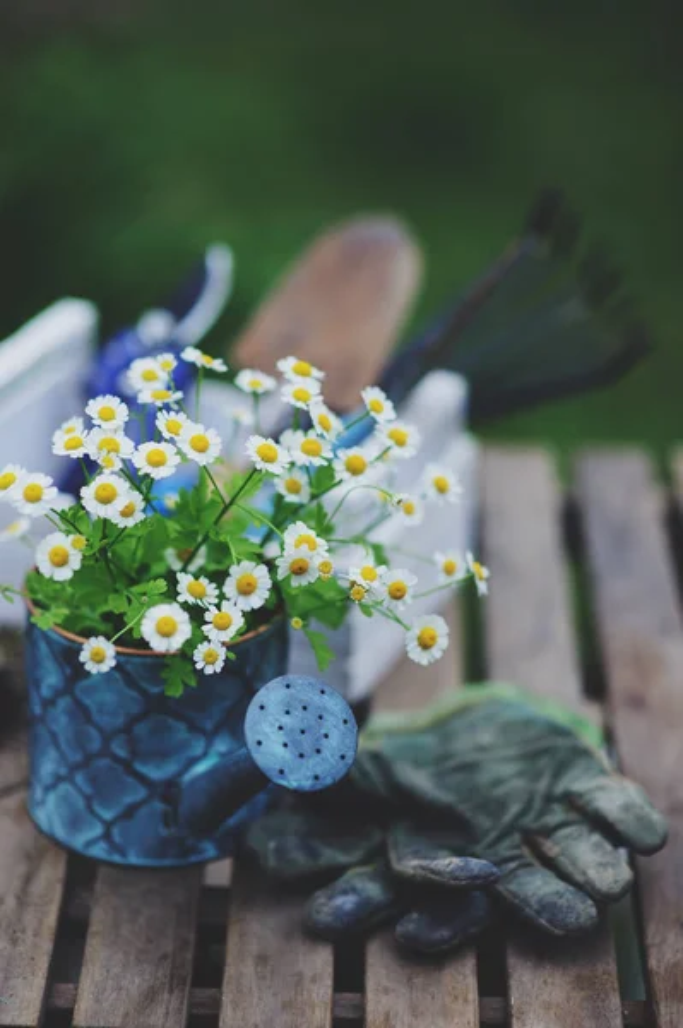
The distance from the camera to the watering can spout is 0.87 metres.
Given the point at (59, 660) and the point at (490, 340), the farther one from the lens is the point at (490, 340).
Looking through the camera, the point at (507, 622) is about 1.22 metres away.
